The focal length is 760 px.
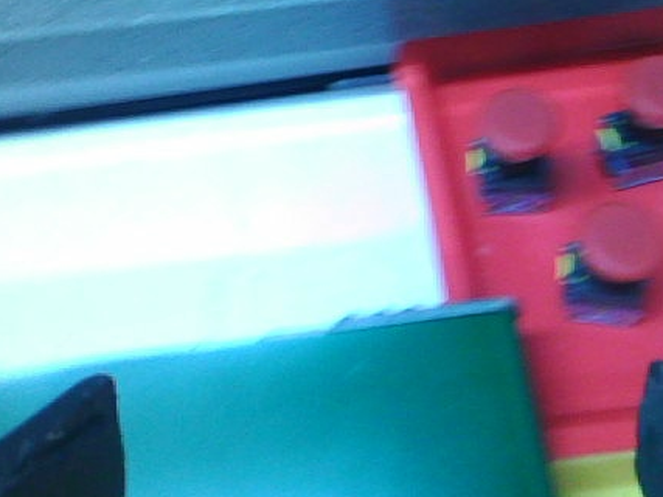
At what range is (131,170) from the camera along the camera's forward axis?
0.46 metres

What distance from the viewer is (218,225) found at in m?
0.44

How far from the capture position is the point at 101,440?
0.11 meters

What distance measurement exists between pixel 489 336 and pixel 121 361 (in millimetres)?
158

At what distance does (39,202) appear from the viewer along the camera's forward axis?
461mm

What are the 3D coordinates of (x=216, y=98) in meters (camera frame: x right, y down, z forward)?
(-0.071, -0.094, 0.479)

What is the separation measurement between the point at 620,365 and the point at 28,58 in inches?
13.30

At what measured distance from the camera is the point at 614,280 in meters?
0.33

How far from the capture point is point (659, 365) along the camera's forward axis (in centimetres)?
10.9

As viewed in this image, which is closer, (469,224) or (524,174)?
(524,174)

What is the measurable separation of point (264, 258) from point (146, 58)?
0.407 feet

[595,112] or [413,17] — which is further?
[595,112]

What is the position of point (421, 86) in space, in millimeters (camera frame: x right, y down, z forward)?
(51, -93, 431)

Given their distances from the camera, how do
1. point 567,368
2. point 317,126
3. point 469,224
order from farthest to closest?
point 317,126
point 469,224
point 567,368

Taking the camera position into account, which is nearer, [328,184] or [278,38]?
[278,38]

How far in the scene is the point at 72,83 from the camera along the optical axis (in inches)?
16.95

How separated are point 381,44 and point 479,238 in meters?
0.12

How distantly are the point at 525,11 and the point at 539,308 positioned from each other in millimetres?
157

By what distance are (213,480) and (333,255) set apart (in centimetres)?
14.9

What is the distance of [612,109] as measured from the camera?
438 mm

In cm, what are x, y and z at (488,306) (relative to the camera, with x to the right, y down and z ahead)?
(6.8, 2.5, 32.8)

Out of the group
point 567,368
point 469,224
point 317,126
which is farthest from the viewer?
point 317,126

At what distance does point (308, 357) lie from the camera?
13.01 inches
